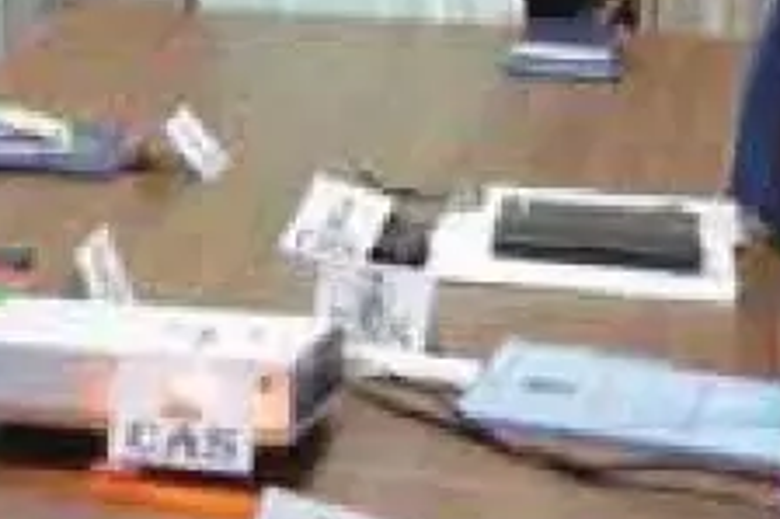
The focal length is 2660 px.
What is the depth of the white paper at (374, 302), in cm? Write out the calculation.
Edges: (313, 307), (435, 307)
Real size: about 9.0 cm
Size in pixels = 435 - 313 = 122 px
Depth = focal length * real size / size in pixels = 2660 * 9.0 / 122 = 196.2 cm
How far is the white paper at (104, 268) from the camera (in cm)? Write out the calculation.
Edges: (98, 225), (129, 303)
Real size: about 6.3 cm
Size in pixels = sqrt((129 - 98)^2 + (303 - 225)^2) = 84 px
Depth = focal length * real size / size in pixels = 2660 * 6.3 / 84 = 199.5 cm
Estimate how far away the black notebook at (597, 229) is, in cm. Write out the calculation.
Edges: (494, 225), (700, 241)
Real size: about 17.5 cm
Size in pixels = sqrt((700 - 494)^2 + (241 - 225)^2) = 207 px
Depth = focal length * real size / size in pixels = 2660 * 17.5 / 207 = 224.9 cm
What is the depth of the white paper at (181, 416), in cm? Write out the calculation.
Edges: (107, 417), (254, 416)
Real size: about 9.3 cm
Size in pixels = sqrt((254 - 107)^2 + (417 - 416)^2) = 147 px
Depth = focal length * real size / size in pixels = 2660 * 9.3 / 147 = 168.3 cm
